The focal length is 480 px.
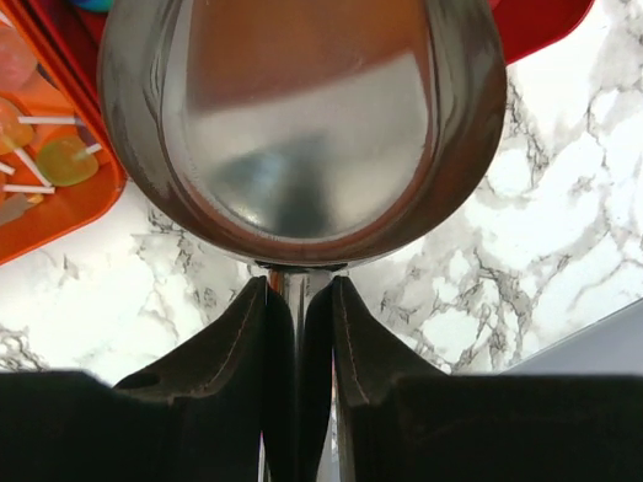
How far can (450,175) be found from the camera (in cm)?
10.4

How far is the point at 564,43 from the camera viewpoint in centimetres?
25.1

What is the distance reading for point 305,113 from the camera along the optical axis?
9.6cm

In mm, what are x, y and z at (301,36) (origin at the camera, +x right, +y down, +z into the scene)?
(-4, -40, 94)

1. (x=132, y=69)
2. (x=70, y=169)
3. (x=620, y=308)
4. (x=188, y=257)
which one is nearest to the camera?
(x=132, y=69)

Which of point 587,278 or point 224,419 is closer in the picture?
point 224,419

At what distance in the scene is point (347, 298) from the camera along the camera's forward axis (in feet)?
0.404

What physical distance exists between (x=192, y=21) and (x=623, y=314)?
462mm

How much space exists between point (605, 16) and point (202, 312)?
0.272 meters

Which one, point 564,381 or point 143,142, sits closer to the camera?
point 564,381

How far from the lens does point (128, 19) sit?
9.4 centimetres

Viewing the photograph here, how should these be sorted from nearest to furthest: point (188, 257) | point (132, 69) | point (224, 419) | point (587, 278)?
point (224, 419) → point (132, 69) → point (188, 257) → point (587, 278)

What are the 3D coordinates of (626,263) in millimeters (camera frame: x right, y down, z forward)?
(232, 17, 365)

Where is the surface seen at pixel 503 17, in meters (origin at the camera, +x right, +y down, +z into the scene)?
(0.084, -0.103, 0.218)

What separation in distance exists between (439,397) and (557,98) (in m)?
0.281

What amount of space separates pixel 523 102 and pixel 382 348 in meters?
0.220

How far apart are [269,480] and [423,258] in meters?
0.208

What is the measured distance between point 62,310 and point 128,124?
19.0 centimetres

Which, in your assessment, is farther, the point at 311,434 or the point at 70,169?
the point at 70,169

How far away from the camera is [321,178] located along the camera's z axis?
0.098 meters

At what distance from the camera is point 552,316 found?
0.373 metres

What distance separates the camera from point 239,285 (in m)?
0.275

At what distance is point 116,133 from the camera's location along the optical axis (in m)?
0.099
